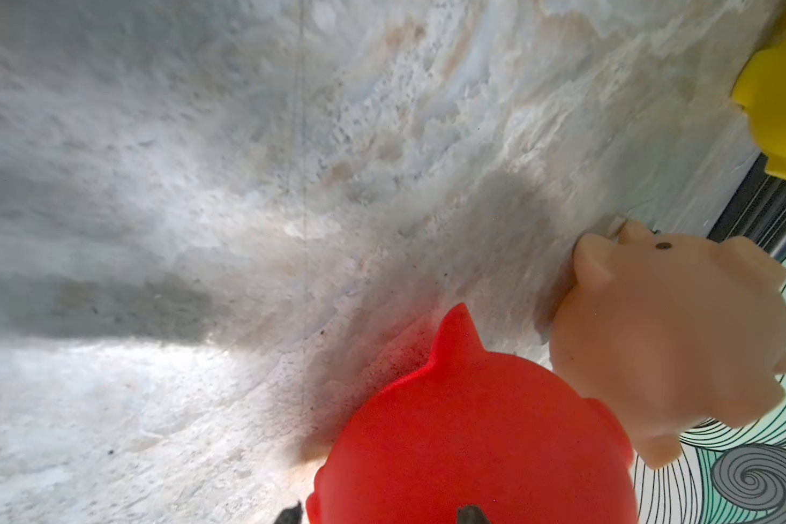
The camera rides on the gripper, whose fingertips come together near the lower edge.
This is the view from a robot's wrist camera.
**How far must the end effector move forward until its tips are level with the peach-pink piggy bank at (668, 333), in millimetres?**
94 millimeters

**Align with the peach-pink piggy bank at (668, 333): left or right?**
right

